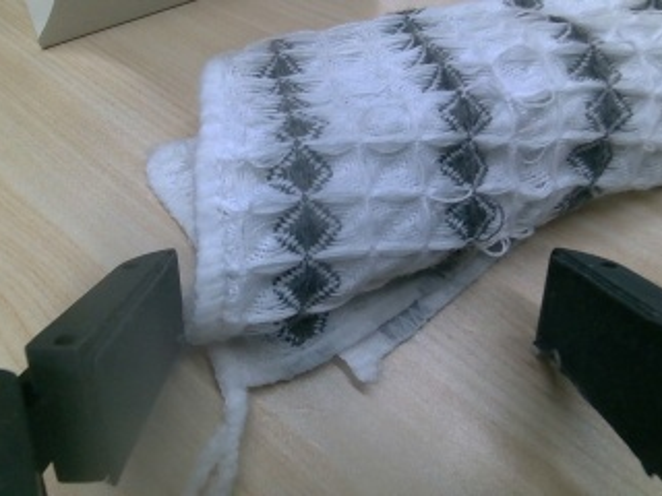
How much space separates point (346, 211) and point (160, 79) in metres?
0.101

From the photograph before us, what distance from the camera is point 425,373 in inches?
3.97

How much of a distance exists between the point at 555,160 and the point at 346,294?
50 mm

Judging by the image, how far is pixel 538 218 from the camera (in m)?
0.096

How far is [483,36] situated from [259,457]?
98 millimetres

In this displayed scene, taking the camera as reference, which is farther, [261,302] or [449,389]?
[449,389]

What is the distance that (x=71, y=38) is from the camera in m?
0.153

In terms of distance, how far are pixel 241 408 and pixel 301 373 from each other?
0.052 feet

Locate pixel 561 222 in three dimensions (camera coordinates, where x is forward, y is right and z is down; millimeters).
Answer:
(119, 61, -7)

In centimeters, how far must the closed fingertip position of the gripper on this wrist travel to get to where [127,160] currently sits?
7.4

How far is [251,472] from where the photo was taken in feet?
0.297

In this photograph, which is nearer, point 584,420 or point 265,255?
point 265,255

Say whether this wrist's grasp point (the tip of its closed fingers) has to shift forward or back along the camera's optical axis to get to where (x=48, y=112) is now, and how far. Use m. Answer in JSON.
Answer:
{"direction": "forward", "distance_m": 0.024}

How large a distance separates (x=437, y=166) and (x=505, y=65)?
26mm

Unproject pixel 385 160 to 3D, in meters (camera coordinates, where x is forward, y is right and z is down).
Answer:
(0.079, 0.010, -0.015)

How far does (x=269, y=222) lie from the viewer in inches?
2.97

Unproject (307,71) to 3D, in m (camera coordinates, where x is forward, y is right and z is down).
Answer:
(0.088, -0.005, -0.035)

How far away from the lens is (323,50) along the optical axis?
0.092 m

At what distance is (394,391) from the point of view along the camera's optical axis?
3.89 inches

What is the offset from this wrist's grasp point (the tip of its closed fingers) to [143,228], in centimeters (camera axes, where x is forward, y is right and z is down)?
(0.5, -5.6, -1.2)

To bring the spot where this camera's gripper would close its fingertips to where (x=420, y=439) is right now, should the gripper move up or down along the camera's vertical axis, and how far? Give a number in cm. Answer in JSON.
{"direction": "down", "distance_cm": 3.4}

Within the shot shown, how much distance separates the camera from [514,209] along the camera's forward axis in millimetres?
91

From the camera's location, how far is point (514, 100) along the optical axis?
8.4 cm

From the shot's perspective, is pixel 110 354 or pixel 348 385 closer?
pixel 110 354

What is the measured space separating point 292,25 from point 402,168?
105mm
